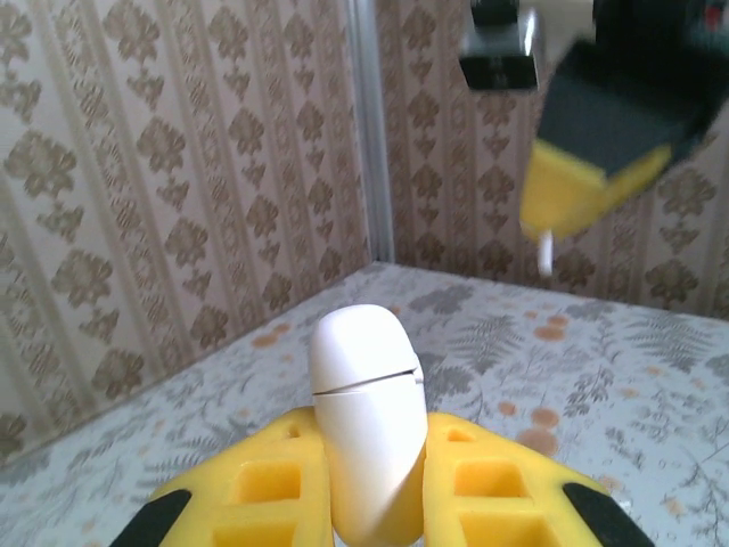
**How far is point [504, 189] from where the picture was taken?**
Roughly 78.1 centimeters

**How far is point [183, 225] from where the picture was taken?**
Roughly 62.6 centimeters

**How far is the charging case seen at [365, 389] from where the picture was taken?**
Roughly 7.4 centimeters

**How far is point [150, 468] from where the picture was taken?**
Roughly 44.7 centimeters

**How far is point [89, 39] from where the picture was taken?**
Roughly 50.1 centimeters

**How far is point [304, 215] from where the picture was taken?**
Roughly 81.3 centimeters

